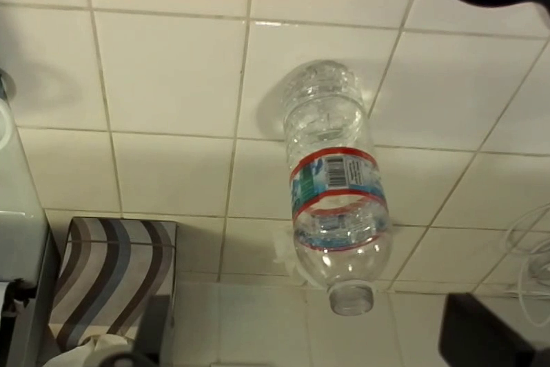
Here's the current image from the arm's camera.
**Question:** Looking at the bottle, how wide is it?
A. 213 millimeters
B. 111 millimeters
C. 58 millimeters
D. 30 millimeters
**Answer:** C

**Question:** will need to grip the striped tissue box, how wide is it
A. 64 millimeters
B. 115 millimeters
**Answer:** B

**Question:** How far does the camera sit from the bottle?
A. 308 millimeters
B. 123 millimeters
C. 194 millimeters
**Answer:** A

